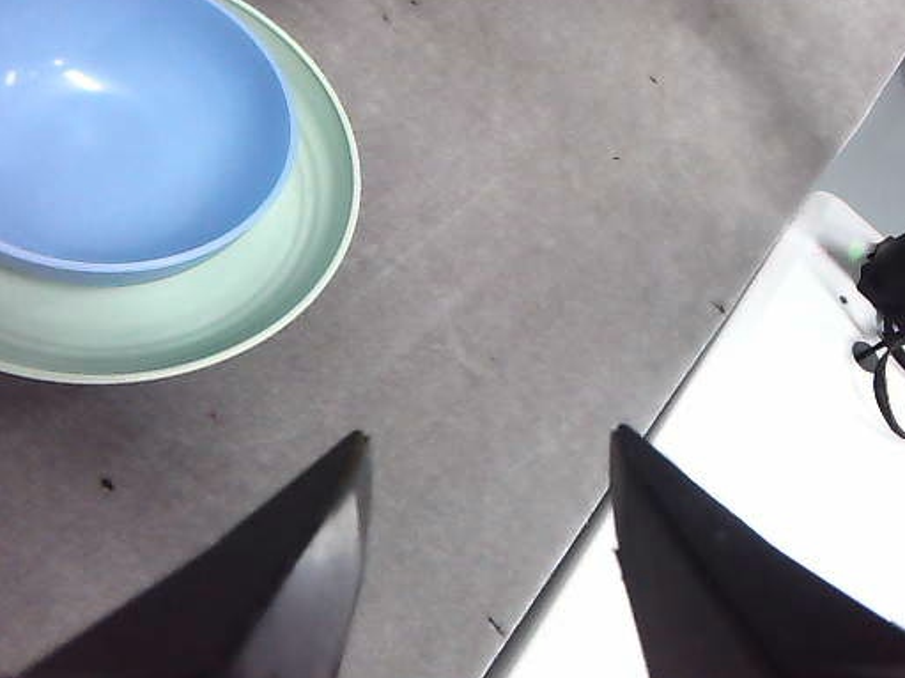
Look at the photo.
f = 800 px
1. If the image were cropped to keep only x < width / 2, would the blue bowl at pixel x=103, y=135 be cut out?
no
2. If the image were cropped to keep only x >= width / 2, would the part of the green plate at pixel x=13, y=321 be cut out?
yes
